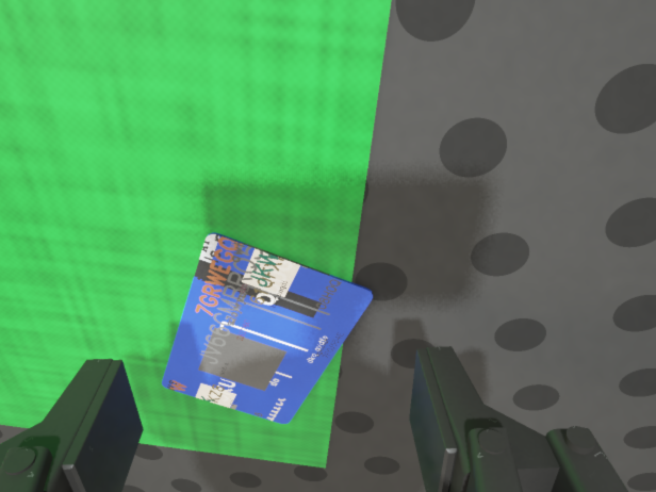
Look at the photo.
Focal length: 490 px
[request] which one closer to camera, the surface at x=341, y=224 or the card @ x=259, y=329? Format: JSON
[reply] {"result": "surface at x=341, y=224"}
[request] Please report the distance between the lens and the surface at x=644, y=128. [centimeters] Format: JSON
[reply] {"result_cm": 11.1}
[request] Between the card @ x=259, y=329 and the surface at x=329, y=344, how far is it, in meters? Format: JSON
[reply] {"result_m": 0.025}
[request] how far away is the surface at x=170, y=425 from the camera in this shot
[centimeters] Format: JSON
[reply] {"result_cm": 21.3}
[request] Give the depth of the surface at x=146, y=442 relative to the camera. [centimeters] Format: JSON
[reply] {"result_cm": 22.5}
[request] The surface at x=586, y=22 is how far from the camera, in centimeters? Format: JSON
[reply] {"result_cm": 9.9}
